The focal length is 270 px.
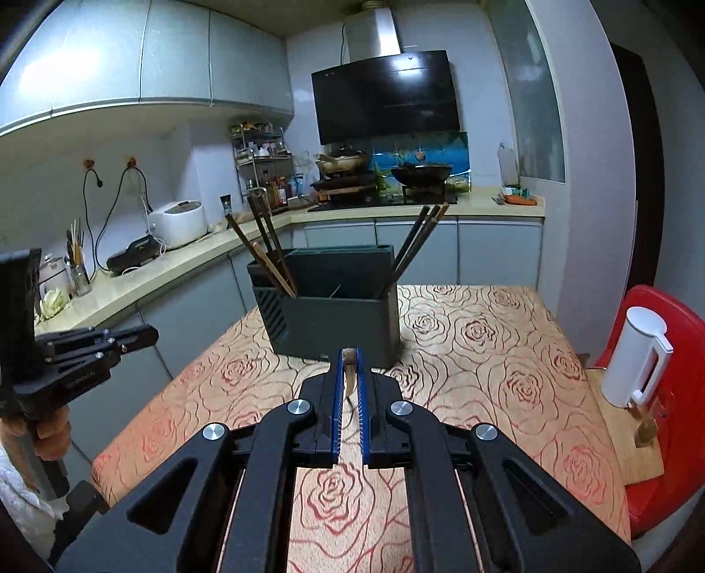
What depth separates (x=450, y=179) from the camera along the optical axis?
4.783 ft

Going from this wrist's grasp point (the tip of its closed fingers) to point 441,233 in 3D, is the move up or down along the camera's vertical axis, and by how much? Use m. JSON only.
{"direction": "up", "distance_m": 0.271}

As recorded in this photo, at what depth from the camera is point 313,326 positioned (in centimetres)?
38.9

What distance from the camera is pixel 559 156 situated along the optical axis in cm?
64.3

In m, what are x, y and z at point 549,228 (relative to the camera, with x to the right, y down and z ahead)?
(0.783, -0.237, 0.834)

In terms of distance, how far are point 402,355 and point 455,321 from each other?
0.13 m

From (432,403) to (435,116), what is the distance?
1484 mm

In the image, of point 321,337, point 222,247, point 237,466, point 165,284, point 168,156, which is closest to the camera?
point 237,466

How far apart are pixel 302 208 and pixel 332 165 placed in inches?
14.19

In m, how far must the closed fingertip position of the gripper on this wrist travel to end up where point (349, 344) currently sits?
0.26

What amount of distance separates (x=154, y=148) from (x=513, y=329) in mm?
1777

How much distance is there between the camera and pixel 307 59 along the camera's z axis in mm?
1364

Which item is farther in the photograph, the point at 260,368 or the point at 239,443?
the point at 260,368

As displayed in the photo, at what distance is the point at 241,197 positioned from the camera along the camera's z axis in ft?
4.85

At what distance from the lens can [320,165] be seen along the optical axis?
135.4cm

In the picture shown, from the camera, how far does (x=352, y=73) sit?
49.02 inches

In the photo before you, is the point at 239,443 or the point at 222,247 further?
the point at 222,247

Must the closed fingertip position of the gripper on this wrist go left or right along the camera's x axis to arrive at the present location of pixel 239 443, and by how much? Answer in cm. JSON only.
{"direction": "left", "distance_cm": 3.5}

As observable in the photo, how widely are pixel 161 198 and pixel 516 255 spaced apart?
182.6cm

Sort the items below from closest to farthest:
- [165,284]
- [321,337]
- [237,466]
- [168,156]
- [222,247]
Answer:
[237,466]
[321,337]
[165,284]
[222,247]
[168,156]

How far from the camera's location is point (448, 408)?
29.3 cm

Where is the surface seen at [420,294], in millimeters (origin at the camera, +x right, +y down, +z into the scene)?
(154, 12, 580)

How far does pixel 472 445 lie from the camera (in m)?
0.06

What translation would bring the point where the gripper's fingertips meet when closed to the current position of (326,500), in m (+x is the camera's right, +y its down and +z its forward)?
(-0.024, 0.168, 0.074)

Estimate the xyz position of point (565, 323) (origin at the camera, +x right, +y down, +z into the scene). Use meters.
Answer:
(0.805, 0.129, 0.770)

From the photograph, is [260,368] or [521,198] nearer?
[260,368]

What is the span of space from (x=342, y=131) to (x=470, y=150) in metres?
0.77
